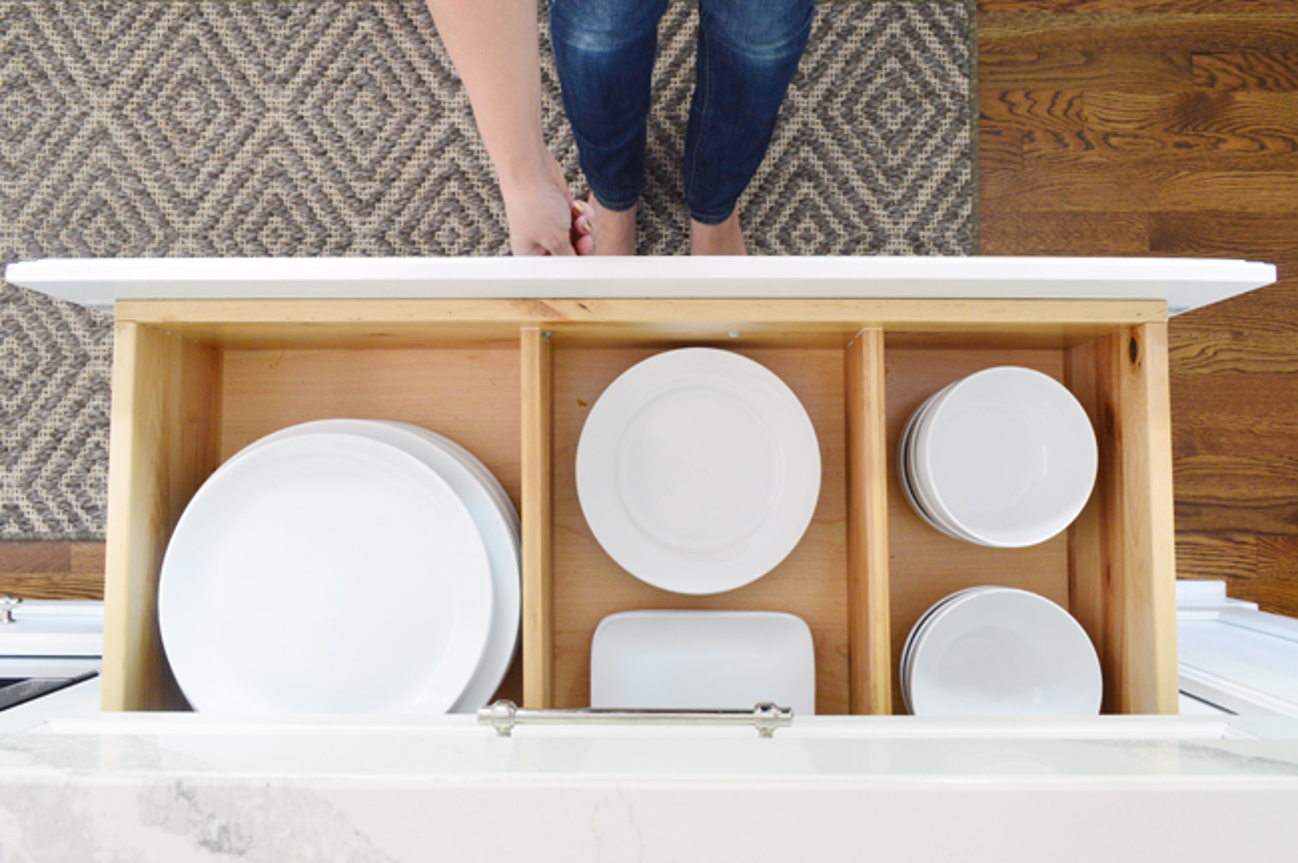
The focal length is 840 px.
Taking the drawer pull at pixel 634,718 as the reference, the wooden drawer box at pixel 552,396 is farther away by 19.2 centimetres.
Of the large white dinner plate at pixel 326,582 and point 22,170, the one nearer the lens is the large white dinner plate at pixel 326,582.
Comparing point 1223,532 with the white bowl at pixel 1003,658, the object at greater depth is point 1223,532.
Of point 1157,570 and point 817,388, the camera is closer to point 1157,570.
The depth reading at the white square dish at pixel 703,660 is 69.2 centimetres.
